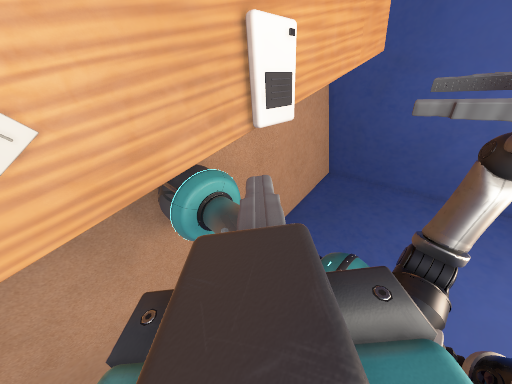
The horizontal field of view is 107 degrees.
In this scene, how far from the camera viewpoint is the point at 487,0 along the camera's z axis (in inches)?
41.44

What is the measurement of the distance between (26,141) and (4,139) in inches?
0.59

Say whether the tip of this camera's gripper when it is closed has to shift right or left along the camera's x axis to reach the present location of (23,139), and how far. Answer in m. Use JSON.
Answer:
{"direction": "left", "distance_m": 0.261}

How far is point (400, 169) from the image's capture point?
188.4 cm

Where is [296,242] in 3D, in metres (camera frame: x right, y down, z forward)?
(0.009, 0.012, 0.044)

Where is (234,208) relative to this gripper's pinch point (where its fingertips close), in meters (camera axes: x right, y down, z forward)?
(-0.088, 0.072, 0.576)

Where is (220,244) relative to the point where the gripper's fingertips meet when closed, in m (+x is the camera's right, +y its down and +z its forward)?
(-0.012, 0.020, -0.122)

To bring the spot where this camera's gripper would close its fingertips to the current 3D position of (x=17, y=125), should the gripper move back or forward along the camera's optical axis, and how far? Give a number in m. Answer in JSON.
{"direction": "forward", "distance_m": 0.036}

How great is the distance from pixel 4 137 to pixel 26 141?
1.5 cm

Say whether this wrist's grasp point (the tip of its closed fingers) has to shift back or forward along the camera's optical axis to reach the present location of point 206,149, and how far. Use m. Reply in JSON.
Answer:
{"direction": "forward", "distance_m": 0.202}

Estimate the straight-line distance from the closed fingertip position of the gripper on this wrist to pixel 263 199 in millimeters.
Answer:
43

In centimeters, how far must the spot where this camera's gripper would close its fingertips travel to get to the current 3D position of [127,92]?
24.2

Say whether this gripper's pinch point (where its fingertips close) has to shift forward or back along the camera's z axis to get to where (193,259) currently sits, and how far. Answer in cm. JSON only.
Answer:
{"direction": "back", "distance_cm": 12.5}

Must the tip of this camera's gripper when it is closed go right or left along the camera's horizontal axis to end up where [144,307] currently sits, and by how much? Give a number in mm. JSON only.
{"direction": "left", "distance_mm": 38}

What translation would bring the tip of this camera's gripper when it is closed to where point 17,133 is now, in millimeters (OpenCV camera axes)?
(-263, -57, 37)

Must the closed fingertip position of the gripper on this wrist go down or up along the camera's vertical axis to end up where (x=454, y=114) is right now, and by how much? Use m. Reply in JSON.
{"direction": "up", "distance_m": 0.079}

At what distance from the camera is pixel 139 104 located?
0.275m

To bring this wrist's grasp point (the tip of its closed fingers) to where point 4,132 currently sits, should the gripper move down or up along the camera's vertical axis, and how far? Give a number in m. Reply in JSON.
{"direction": "up", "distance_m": 0.056}

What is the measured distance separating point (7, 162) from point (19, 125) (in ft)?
0.141

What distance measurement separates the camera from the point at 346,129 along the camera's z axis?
6.665 feet
